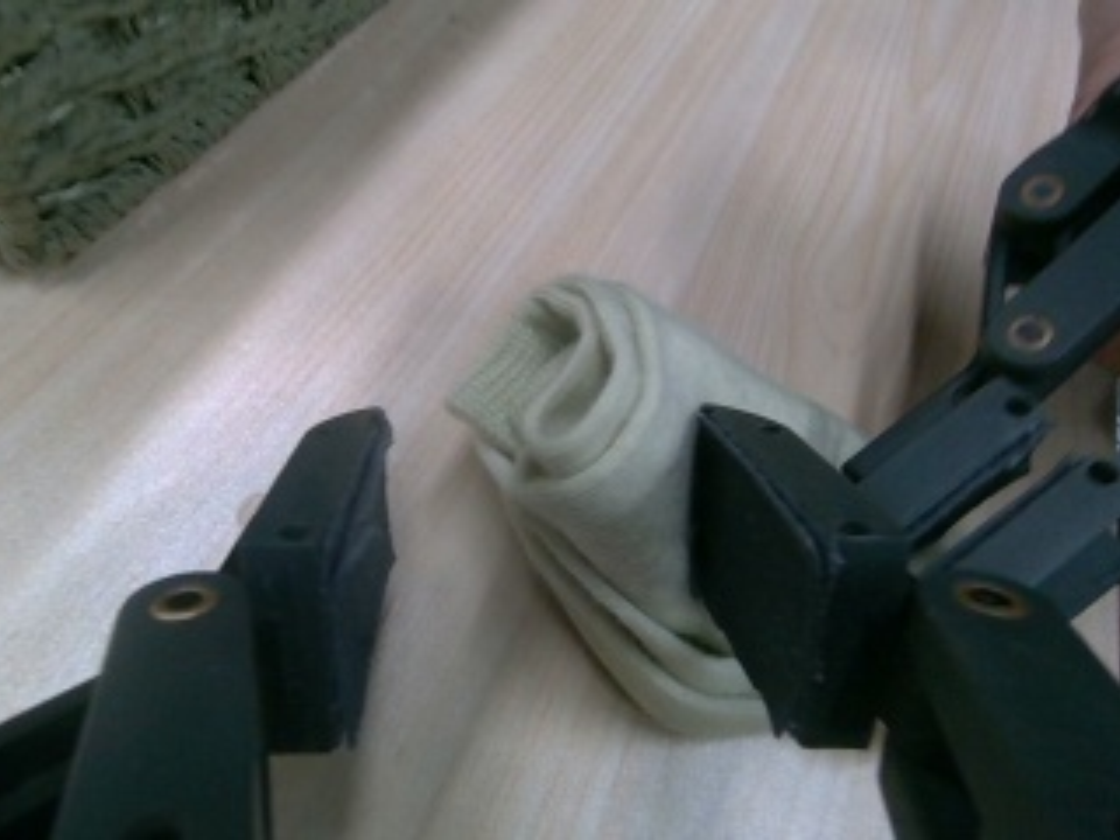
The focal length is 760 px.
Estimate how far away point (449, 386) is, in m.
0.133
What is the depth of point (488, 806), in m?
0.103
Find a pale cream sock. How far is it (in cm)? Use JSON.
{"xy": [596, 379], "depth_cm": 9.3}
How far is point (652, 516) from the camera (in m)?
0.089
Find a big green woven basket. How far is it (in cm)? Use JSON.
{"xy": [12, 113], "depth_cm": 9.6}
